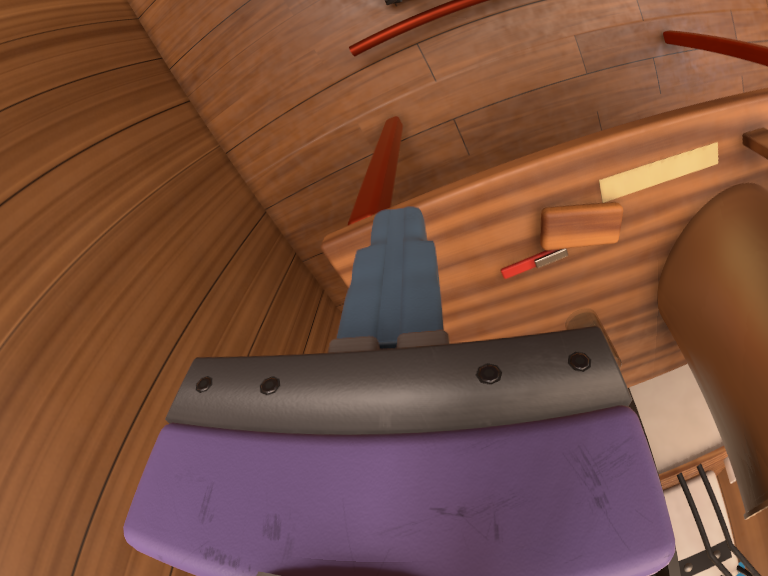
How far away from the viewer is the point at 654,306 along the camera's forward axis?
1.624 feet

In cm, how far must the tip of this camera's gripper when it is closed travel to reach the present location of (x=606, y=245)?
42.5

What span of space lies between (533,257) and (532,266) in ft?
0.047

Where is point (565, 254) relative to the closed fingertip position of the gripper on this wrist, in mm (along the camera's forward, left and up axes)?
(285, -243, 24)

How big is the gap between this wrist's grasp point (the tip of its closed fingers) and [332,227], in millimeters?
1237

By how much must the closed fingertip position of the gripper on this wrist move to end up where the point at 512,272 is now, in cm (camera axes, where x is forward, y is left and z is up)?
(32.0, -17.4, -0.1)

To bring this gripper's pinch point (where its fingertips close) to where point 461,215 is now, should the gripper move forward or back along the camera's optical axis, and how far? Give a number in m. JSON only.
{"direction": "forward", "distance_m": 0.281}

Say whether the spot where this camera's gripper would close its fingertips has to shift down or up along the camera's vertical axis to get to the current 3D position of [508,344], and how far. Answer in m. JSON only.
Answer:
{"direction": "down", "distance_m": 0.034}

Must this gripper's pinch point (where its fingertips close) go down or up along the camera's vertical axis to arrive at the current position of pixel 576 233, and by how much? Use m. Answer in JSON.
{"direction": "up", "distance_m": 0.049}

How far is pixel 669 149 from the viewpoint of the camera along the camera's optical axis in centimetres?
32.8

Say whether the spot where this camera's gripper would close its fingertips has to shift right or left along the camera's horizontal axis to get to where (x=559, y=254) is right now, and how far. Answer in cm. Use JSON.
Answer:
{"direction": "right", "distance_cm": 23.4}

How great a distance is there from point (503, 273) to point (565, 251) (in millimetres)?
95

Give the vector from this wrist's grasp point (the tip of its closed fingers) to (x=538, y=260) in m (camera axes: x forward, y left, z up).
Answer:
(0.296, -0.205, 0.015)

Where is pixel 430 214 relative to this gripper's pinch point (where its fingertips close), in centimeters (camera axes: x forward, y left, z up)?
(28.5, -5.1, 7.1)

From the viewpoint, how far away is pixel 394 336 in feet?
0.283

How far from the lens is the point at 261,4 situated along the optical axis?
81.6cm

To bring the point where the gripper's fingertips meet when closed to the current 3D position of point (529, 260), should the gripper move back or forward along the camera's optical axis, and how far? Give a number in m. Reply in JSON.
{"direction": "forward", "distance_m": 0.305}

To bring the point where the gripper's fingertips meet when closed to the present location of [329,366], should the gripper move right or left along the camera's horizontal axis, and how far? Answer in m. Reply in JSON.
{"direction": "left", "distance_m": 0.019}

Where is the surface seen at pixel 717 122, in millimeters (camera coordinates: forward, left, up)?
(283, -460, 228)

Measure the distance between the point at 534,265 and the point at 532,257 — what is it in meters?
0.013
